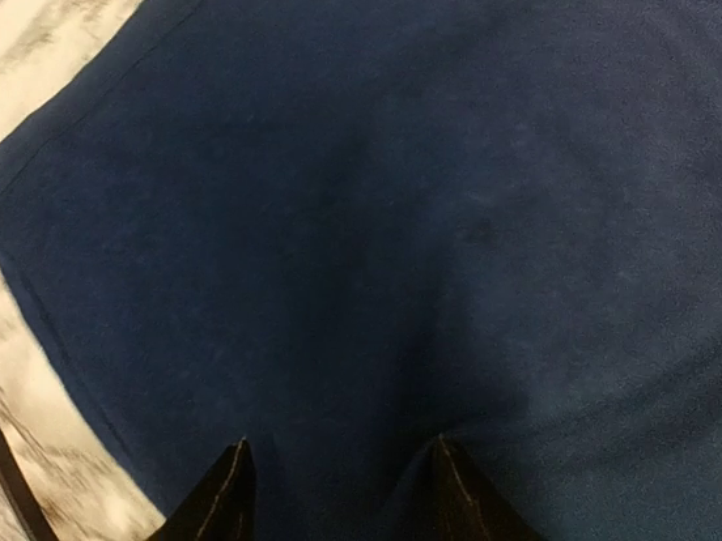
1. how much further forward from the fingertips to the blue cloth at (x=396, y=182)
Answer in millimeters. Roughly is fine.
Estimated 43 millimetres.
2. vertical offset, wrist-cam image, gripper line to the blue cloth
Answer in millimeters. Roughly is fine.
Nudge it 54 millimetres up.
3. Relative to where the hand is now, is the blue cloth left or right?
Right!
